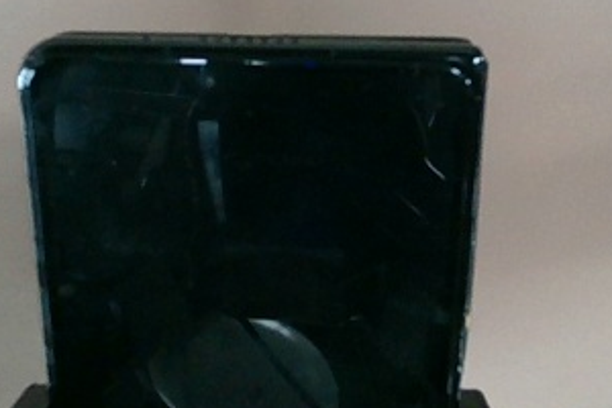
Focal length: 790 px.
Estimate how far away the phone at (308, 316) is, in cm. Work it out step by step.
True span ≈ 6.9 cm
Opposite edges: (45, 316), (464, 316)
Span in the image = 464 − 45 = 419 px
Depth = focal length × true span ÷ span in the image = 790 × 6.9 ÷ 419 = 13.0 cm
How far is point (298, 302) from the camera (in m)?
0.127
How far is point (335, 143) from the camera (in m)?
0.120
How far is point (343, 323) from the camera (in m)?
0.127
